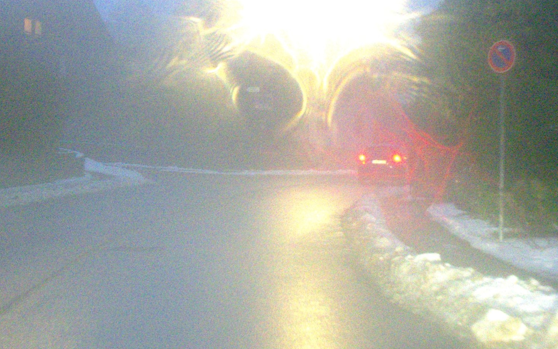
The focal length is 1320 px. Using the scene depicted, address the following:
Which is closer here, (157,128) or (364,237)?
(364,237)

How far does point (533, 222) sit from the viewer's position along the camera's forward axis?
716 inches

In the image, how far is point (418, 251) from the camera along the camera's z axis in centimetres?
1523

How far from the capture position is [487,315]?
10.5m

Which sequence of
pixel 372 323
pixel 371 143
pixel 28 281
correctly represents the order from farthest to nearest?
1. pixel 371 143
2. pixel 28 281
3. pixel 372 323

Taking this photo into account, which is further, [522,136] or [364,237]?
[364,237]

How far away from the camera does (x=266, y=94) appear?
5811 centimetres

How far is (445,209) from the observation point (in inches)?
1046

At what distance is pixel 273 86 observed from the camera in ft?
192

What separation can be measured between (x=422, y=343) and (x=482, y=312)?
698 millimetres

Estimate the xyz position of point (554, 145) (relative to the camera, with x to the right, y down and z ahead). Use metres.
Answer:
(3.64, -0.38, 17.54)

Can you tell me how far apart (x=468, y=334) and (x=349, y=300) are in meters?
2.30

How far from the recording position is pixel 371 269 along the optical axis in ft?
49.6

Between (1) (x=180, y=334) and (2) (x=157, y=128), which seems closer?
(1) (x=180, y=334)

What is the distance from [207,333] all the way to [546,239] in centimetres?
814

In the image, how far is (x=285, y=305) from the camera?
485 inches

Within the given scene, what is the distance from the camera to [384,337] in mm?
10436

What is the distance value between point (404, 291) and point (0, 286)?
13.0 feet

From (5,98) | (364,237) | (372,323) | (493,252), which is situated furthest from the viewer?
(5,98)

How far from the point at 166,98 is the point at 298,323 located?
44.6 metres

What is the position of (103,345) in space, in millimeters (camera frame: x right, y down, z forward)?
(-1251, 1212, 9459)

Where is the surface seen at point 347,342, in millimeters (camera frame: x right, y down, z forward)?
(519, 1259, 10026)

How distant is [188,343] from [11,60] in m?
25.2
